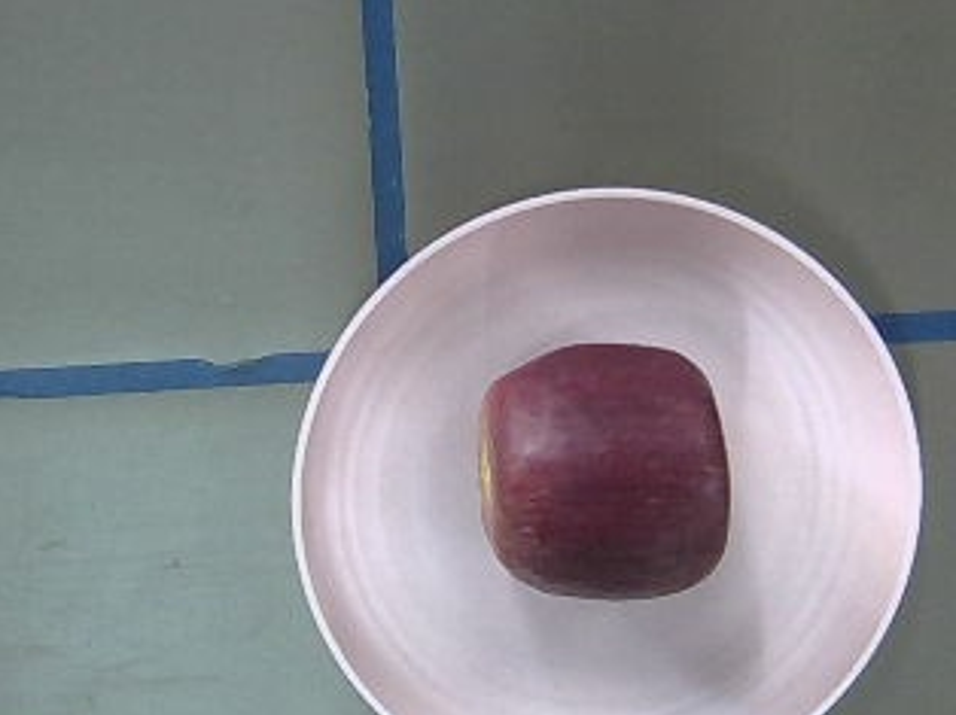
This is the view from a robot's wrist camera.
Query: Before I do anything, I need to know how wide the apple at pixel x=604, y=460 is.
Options: 68 millimeters | 142 millimeters
Result: 68 millimeters
Query: The apple at pixel x=604, y=460 is how far from the camera?
Options: 586 millimeters | 389 millimeters
Result: 389 millimeters
